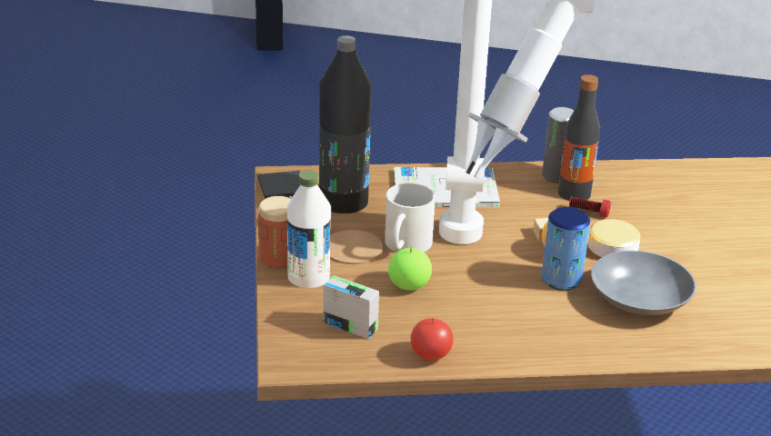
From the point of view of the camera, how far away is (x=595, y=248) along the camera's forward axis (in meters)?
2.061

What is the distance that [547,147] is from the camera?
224.7 cm

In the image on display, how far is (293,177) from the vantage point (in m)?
2.240

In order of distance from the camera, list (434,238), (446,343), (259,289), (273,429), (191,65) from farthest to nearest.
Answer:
(191,65) > (273,429) > (434,238) > (259,289) > (446,343)

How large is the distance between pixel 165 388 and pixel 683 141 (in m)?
2.189

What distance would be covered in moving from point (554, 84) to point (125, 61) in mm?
1689

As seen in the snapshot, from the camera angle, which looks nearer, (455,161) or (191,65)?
(455,161)

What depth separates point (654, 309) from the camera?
6.165 feet

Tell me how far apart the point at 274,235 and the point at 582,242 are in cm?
48.9

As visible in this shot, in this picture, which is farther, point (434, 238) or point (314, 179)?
point (434, 238)

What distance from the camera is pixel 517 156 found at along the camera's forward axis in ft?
14.100

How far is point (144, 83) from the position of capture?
4.694 m

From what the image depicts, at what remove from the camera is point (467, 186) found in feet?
6.670

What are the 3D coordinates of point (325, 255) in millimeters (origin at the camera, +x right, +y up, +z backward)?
(-94, -60, -1949)

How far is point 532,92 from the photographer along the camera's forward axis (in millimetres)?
1647

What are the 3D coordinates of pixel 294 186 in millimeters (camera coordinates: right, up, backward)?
(-164, 56, -2212)

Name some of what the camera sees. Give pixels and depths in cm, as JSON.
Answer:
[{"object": "bolt", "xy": [591, 205], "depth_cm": 217.1}, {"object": "tile", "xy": [279, 183], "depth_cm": 221.9}]

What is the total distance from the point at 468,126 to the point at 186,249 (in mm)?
1907
